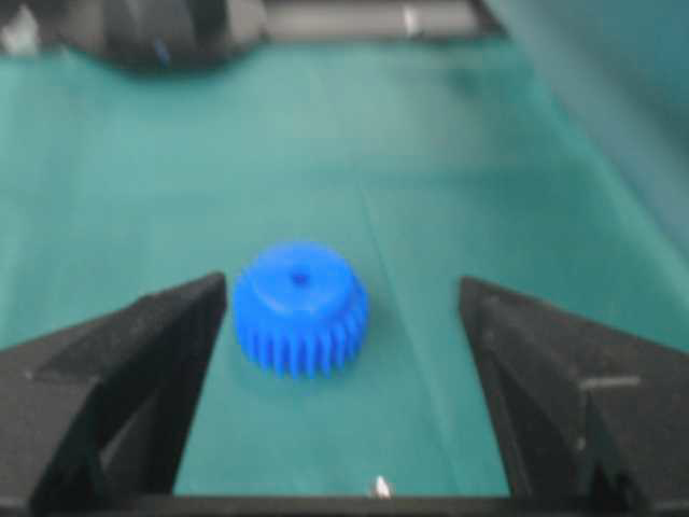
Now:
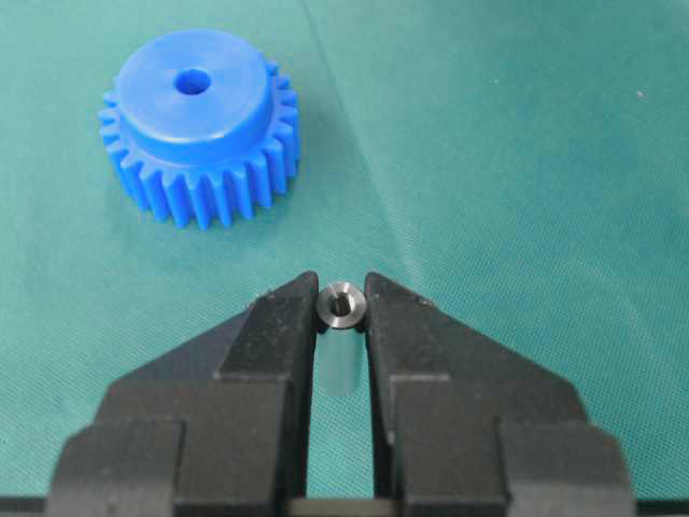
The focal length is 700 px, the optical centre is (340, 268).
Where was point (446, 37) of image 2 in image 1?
[472, 262]
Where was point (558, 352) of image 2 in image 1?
hidden
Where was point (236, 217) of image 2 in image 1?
[318, 371]
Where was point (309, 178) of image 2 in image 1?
[370, 349]
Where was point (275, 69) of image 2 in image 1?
[353, 273]
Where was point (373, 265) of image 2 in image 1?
[414, 413]
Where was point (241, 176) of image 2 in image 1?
[327, 341]
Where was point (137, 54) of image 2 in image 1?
[264, 255]
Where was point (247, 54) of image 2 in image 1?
[337, 261]
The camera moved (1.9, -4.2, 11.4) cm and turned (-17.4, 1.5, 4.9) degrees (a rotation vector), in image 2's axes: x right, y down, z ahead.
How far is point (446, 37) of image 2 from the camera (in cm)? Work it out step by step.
Match in image 1: (472, 262)
Lens distortion: small
With the camera's turn undone = (472, 262) rotated by (17.4, -1.5, -4.9) degrees = (449, 31)
Shift in y = 31 - 37 = -6 px, too small to triangulate
Estimated depth: about 34.7 cm
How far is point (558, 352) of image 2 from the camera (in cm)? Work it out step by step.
Match in image 1: hidden, so can't triangulate
Estimated depth: about 26.2 cm
